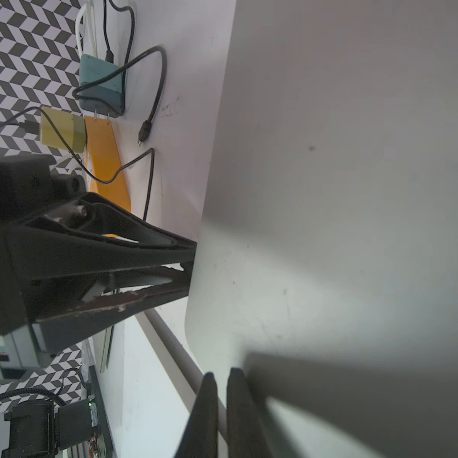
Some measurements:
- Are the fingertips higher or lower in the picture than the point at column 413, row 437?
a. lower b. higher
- b
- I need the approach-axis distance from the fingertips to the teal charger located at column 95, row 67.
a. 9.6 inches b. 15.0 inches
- a
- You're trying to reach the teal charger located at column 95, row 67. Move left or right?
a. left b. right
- a
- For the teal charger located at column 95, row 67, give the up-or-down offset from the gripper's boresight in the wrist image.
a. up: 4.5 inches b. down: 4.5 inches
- a
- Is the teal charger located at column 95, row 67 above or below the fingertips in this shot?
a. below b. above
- b
